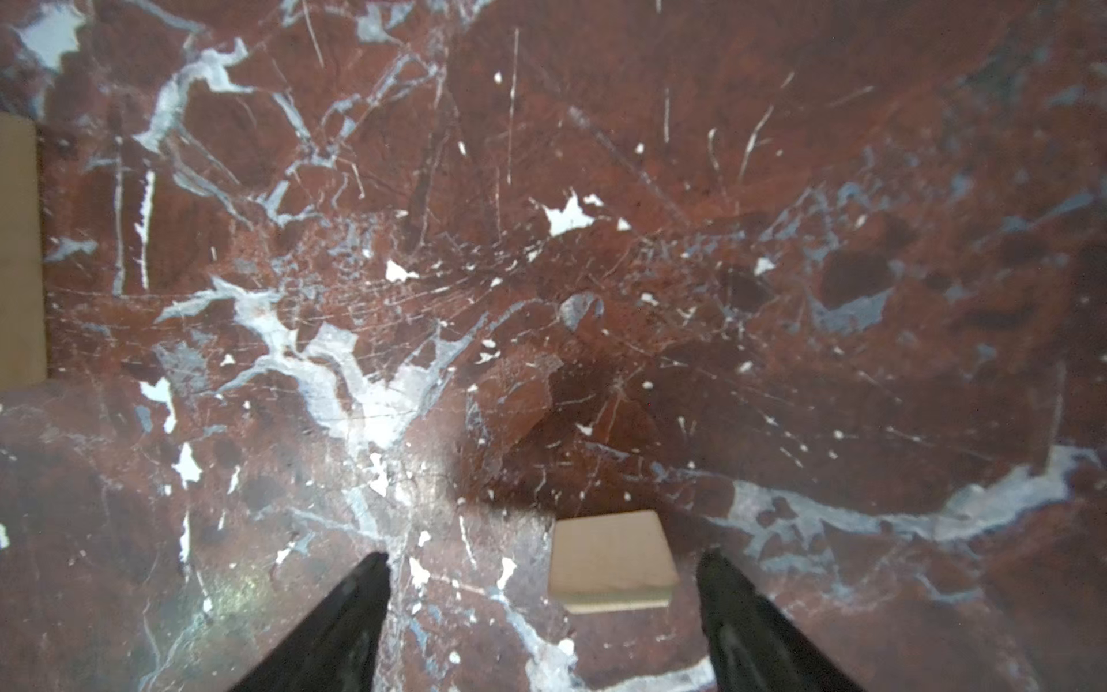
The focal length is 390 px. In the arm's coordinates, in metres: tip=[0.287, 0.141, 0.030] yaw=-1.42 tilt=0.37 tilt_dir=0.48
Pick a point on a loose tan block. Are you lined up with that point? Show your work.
Loose tan block: at (612, 560)
Spot straight below the gripper: (543, 519)
Error right in the image: about 0.018 m
Error up in the image: about 0.001 m
Image right, in the arm's axes = (cos(yaw), sin(yaw)) = (cos(-1.42), sin(-1.42)) = (0.150, -0.989)
Image up, in the arm's axes = (-sin(yaw), cos(yaw)) = (0.989, 0.150)
Move = error right * image right + error up * image up = 0.018 * (0.150, -0.989) + 0.001 * (0.989, 0.150) = (0.004, -0.018) m
Target = tip + move = (0.287, 0.141) + (0.004, -0.018) = (0.291, 0.123) m
Distance to move = sqrt(0.004^2 + (-0.018)^2) = 0.018 m
Lined up (within 0.02 m)? 0.018 < 0.02, so yes
